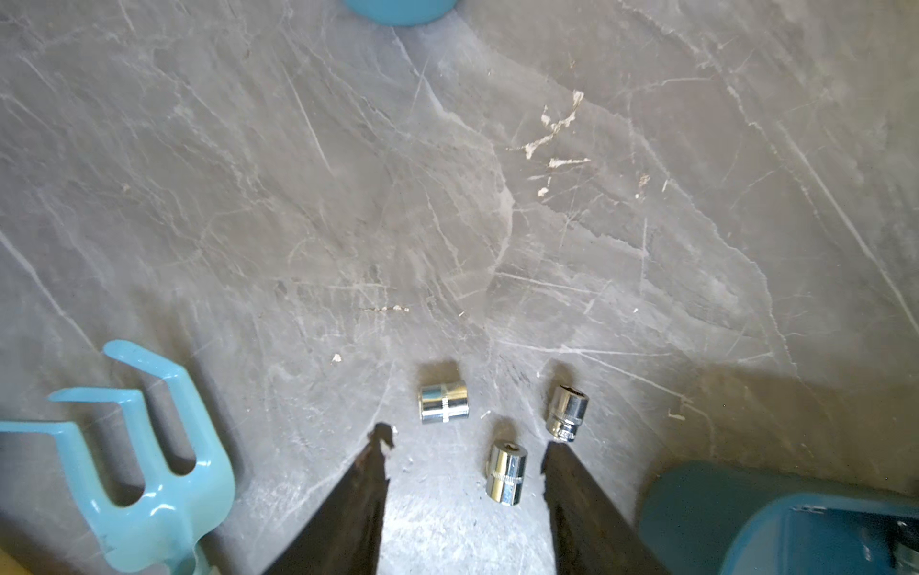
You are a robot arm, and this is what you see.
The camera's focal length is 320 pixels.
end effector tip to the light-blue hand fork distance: 0.172 m
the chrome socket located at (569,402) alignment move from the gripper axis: 0.062 m right, 0.052 m down
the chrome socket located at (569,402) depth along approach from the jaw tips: 0.070 m
